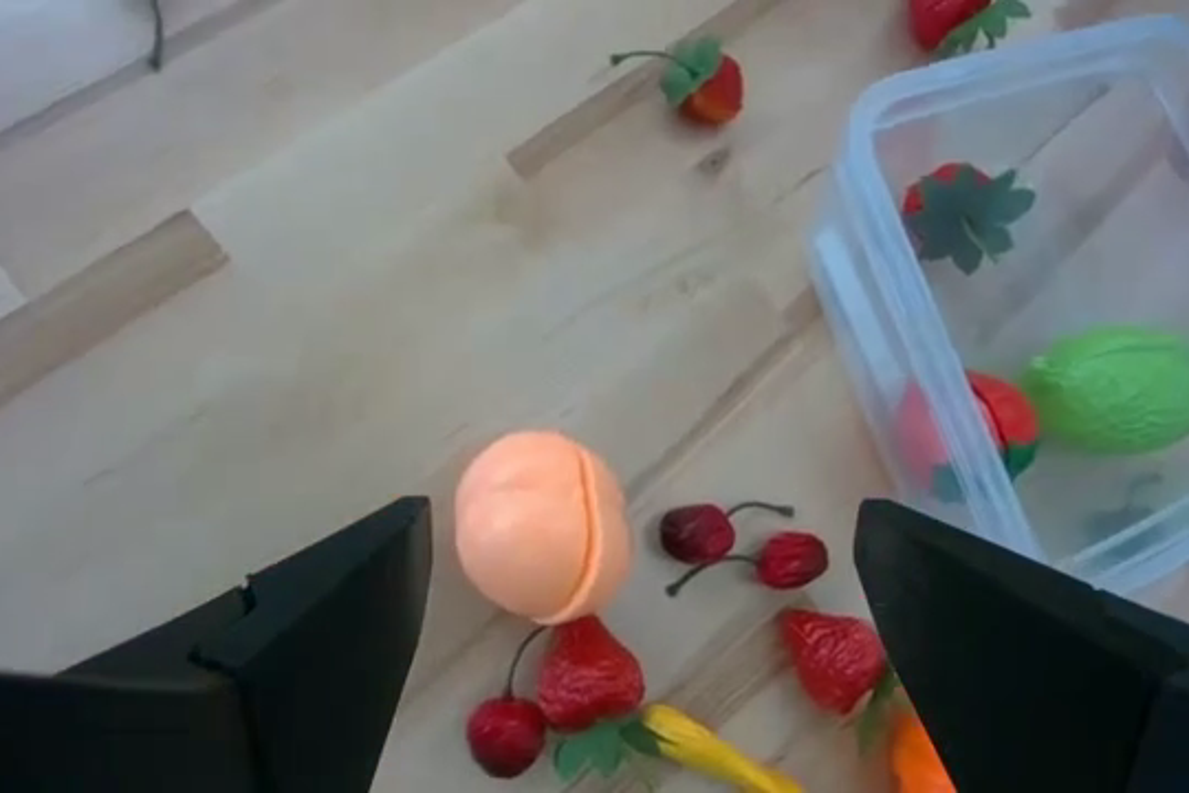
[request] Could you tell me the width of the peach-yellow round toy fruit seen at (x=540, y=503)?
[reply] Roughly 4.8 centimeters.
